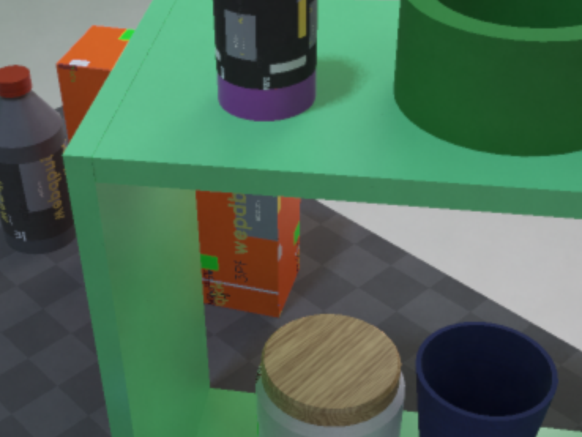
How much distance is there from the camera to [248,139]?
392 mm

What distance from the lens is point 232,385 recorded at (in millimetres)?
704

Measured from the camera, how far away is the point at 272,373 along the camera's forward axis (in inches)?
21.92

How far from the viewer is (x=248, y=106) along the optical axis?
0.400 metres

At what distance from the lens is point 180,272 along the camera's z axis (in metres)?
0.560

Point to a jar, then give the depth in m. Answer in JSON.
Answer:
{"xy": [328, 417], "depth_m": 0.537}

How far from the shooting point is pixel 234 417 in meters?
0.664

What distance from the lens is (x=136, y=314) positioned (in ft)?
1.539

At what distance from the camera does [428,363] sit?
580 millimetres
